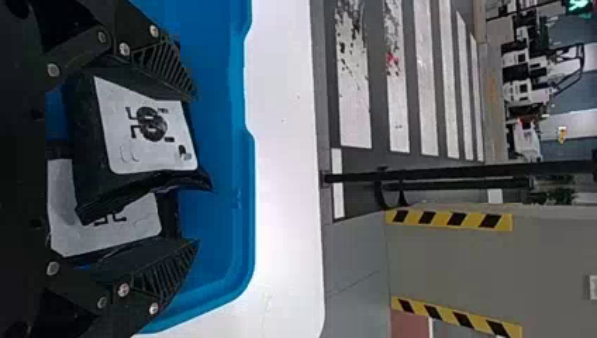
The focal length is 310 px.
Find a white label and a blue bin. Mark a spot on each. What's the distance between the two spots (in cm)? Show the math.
White label: pixel (144, 123), depth ≈ 19.5 cm
Blue bin: pixel (207, 24), depth ≈ 24.3 cm
Offset in the image plane ≈ 9.0 cm
Depth offset = 24.3 - 19.5 = 4.8 cm
Straight-line distance = √(offset in the image plane² + depth offset²) = √(9.0² + 4.8²) = 10.2 cm
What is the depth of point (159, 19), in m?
0.255
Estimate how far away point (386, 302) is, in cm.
218.3
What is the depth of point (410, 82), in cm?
284.6
